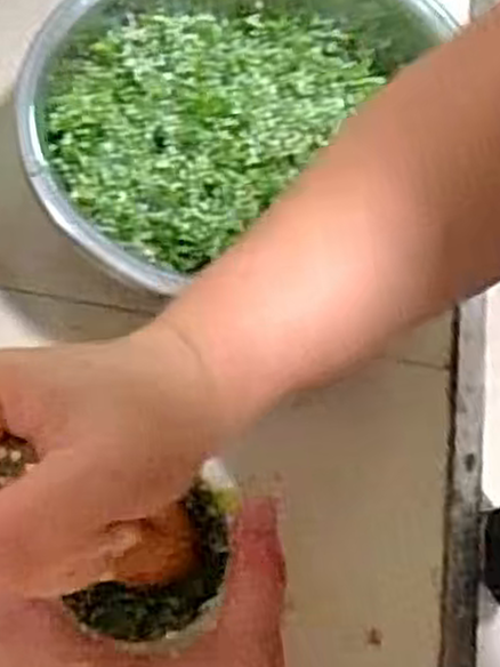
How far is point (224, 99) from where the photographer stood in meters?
0.54

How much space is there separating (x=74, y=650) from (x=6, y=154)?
0.36 m

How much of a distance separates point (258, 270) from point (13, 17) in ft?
1.40

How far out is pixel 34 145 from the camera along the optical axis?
0.47 m

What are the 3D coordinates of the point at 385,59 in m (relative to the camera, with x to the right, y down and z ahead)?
(0.088, -0.178, 0.576)

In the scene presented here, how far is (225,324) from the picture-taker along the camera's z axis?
300 millimetres

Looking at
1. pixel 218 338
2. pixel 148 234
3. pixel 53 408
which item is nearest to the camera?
pixel 53 408

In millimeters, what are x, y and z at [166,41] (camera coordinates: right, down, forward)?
(-53, -185, 548)

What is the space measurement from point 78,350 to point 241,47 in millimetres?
343

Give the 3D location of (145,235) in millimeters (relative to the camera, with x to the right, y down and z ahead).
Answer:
(-61, -57, 514)

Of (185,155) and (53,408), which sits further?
(185,155)

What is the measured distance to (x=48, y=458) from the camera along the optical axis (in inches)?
9.94

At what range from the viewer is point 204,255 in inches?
20.38

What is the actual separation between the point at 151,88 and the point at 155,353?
0.976ft

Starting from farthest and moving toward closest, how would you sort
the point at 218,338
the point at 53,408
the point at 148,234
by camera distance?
the point at 148,234, the point at 218,338, the point at 53,408

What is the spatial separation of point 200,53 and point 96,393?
0.34 meters

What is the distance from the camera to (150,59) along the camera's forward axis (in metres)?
0.55

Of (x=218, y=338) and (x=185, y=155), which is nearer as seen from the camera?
(x=218, y=338)

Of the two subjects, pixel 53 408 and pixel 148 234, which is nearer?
pixel 53 408

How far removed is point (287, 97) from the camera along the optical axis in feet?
1.77

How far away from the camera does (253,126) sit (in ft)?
1.75

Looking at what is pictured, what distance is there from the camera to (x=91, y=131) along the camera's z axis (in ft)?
1.66

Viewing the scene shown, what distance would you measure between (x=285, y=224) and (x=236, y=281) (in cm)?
3.1
